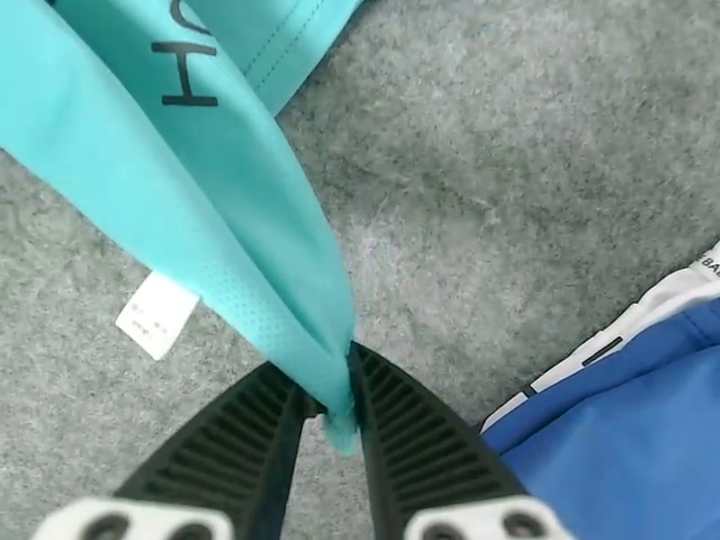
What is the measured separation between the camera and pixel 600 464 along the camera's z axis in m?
0.197

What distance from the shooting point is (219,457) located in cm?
9.0

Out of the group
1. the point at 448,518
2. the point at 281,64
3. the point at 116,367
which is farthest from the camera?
the point at 116,367

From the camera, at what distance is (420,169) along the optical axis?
0.196 m

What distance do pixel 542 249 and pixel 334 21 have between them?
0.119 metres

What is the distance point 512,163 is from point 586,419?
103mm

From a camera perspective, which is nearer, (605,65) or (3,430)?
(605,65)

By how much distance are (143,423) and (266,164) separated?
0.147 m

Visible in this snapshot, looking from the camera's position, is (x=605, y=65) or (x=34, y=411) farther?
(x=34, y=411)

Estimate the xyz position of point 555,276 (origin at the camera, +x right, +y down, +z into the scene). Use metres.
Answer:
(0.077, 0.002, 0.213)

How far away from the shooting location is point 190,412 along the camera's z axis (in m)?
0.220

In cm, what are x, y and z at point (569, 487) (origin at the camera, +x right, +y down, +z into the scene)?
(7.7, 8.4, 19.7)

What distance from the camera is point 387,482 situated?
0.287 feet

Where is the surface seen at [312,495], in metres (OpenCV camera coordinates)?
(-0.027, 0.105, 0.237)

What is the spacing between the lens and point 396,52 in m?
0.183

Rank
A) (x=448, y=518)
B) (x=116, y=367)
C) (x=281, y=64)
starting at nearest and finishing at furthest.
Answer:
(x=448, y=518), (x=281, y=64), (x=116, y=367)

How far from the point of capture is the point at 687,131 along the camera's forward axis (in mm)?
199

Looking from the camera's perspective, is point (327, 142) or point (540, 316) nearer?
point (327, 142)

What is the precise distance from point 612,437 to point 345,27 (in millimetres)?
180

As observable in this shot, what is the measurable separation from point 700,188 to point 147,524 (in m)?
0.224

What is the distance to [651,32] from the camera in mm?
187

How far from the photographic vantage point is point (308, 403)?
12.0cm

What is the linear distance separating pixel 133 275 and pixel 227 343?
0.046 m
